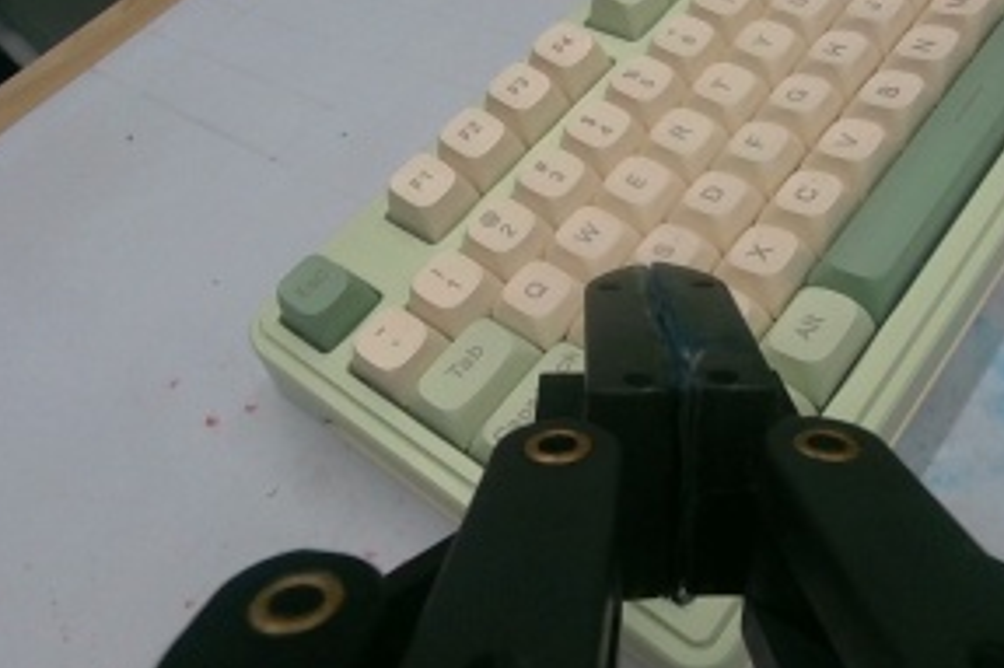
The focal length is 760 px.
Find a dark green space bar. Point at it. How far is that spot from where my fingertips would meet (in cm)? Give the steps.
Where the fingertips would meet: at (643, 349), depth ~ 10.8 cm
Dark green space bar: at (883, 243), depth ~ 16.0 cm
Forward = object depth - fingertip depth = 16.0 - 10.8 = 5.2 cm
Right of the fingertips ~ 5.3 cm
Down from the fingertips ~ -2.5 cm
Distance = sqrt(forward**2 + right**2 + down**2) = sqrt(5.2**2 + 5.3**2 + (-2.5)**2) = 7.8 cm
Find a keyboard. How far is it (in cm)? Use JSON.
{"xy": [792, 127], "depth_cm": 18.5}
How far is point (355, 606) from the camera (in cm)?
6.2
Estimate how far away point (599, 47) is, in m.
0.21
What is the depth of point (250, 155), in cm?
28.1
